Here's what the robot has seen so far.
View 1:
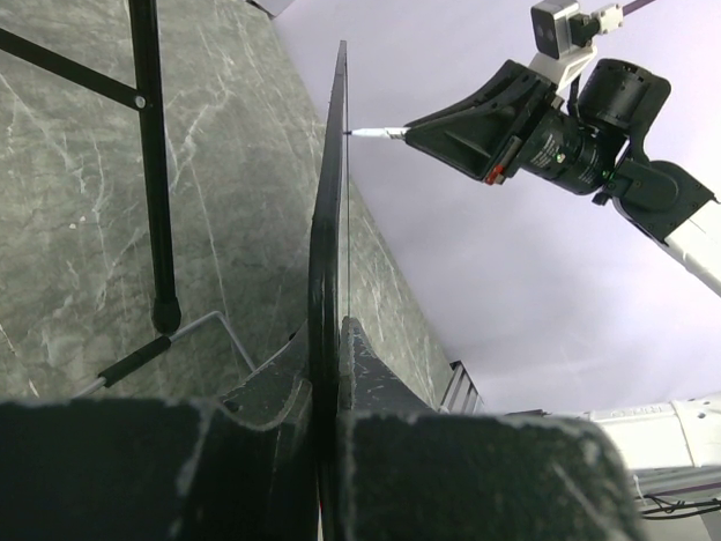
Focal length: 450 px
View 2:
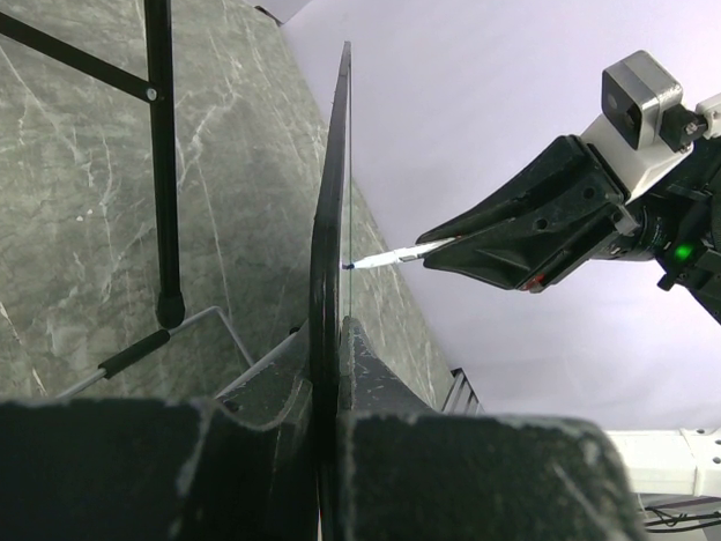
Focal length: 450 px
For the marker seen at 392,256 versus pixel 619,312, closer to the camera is the marker seen at 392,256.
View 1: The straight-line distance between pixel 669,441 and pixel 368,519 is 52.8 cm.
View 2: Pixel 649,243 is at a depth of 34.4 cm.
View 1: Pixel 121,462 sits 3.2 cm from the camera.
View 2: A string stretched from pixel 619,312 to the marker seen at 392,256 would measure 56.3 cm.
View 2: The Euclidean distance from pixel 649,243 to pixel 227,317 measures 34.1 cm.
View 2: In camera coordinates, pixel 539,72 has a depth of 68.5 cm.
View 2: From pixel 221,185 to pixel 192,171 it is 3.5 cm.
